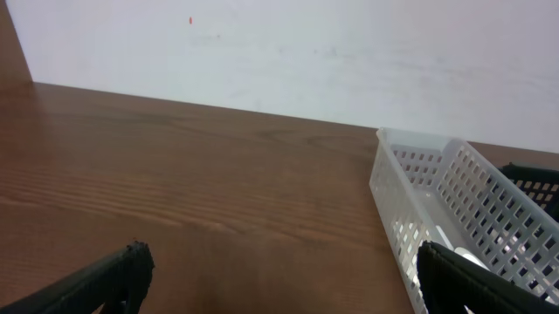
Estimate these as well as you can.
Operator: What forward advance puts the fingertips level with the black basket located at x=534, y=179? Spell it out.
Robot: twenty-four centimetres
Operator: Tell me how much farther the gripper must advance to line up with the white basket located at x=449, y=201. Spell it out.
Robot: twenty-six centimetres
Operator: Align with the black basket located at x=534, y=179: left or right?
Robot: right
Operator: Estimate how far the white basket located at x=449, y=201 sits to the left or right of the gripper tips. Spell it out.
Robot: twenty-four centimetres right
